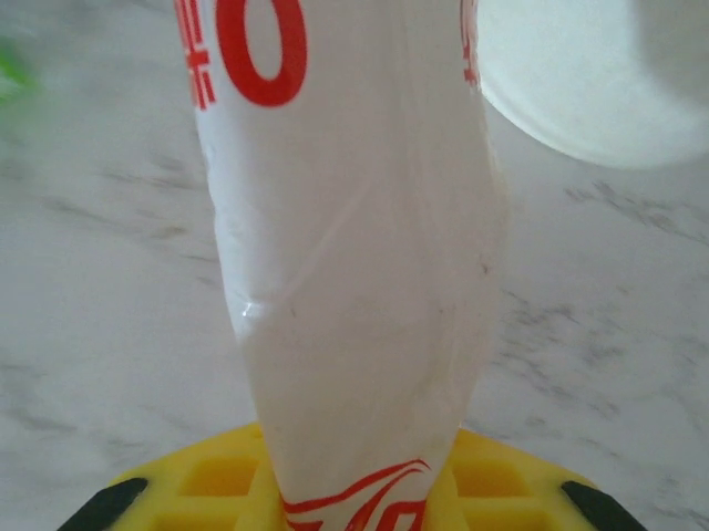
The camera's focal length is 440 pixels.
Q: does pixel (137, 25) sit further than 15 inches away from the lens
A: nope
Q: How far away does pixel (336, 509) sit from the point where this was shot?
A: 0.056 meters
